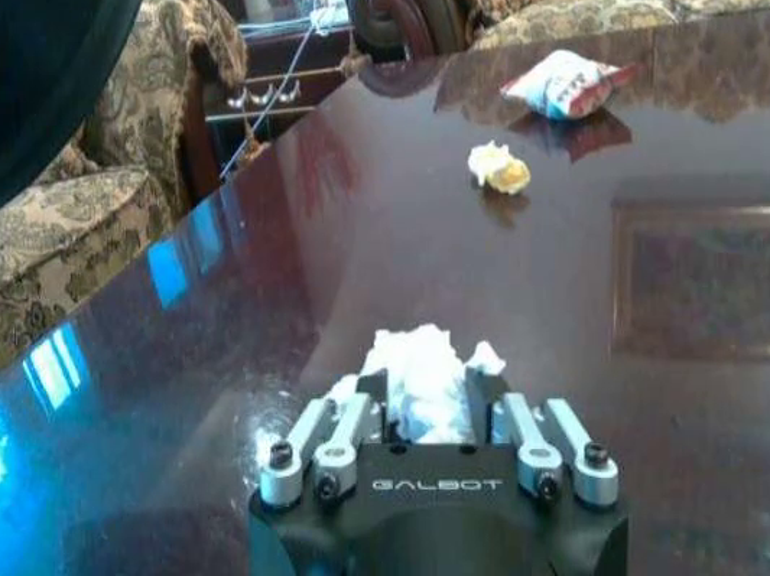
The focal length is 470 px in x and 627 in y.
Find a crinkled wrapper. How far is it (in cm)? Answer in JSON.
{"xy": [565, 81], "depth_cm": 46.9}
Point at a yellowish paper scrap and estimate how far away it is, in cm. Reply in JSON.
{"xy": [499, 168], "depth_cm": 37.0}
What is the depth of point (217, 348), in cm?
27.5
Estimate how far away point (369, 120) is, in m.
0.607
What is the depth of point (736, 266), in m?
0.242
